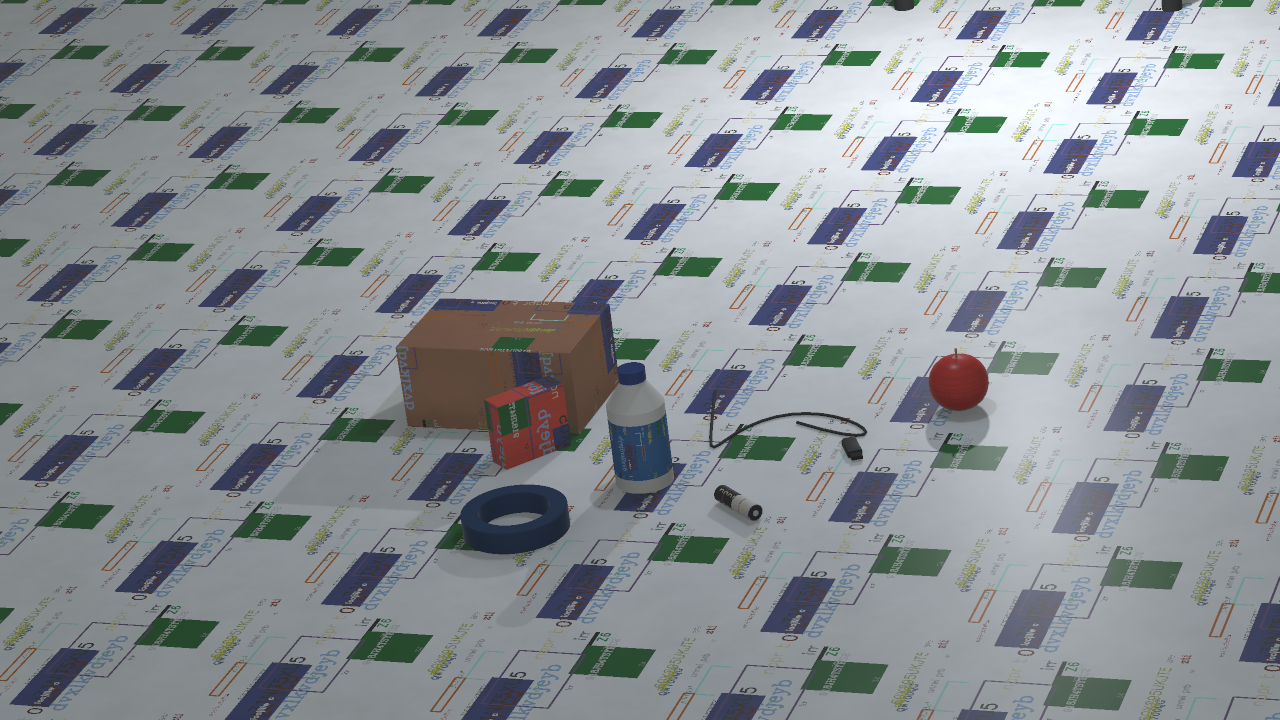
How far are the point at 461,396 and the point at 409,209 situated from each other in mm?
691

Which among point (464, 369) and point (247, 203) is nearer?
point (464, 369)

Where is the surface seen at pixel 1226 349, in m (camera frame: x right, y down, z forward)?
(0.644, -0.012, 4.192)

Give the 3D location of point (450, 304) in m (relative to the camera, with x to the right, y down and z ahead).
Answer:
(-0.214, -0.063, 4.306)

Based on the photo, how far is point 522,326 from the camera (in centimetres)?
422.6

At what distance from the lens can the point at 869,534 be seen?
3886 mm

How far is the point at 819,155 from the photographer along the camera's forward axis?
486.5 cm

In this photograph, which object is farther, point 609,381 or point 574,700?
point 609,381

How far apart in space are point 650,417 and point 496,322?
0.31 metres

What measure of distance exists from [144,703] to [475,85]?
1.70 m

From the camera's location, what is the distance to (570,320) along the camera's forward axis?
422.5cm

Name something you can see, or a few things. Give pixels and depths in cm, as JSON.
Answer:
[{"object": "bottle", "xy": [639, 433], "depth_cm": 400.4}]

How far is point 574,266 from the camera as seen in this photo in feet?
15.17

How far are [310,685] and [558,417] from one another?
538 mm

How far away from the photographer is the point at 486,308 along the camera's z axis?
14.054 feet

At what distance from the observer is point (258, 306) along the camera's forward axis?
182.02 inches

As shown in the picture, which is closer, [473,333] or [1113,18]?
[473,333]

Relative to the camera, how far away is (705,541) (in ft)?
12.84
